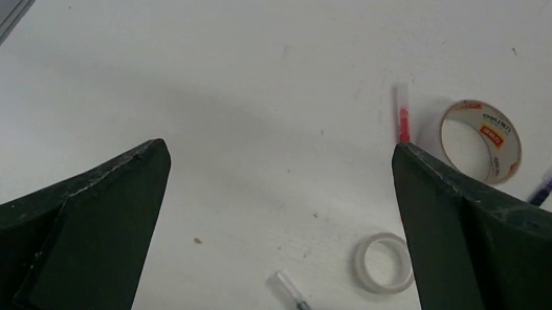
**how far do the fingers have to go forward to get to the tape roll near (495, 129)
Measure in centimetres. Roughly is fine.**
16

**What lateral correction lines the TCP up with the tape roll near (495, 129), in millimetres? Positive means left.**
-205

